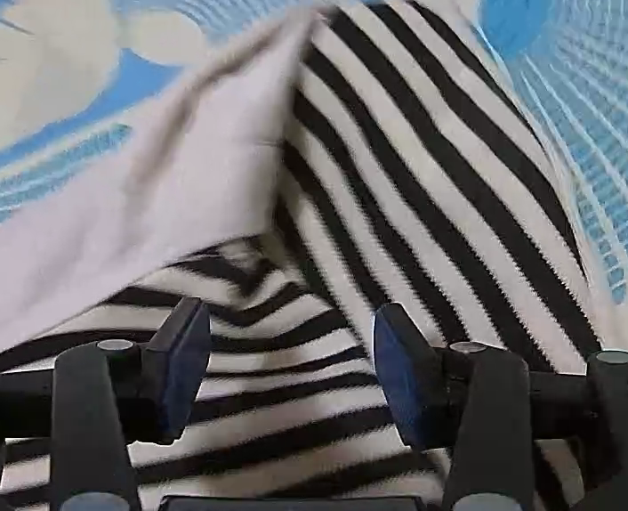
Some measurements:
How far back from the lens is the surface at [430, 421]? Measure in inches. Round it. Approximately 4in.
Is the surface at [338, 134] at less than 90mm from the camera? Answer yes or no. no
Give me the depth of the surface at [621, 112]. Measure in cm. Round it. Around 22cm.
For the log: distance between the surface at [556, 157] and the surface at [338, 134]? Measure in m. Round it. Looks like 0.08m.
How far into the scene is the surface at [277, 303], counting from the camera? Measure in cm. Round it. Roughly 20cm.
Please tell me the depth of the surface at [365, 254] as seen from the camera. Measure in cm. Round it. Somewhere near 20cm.
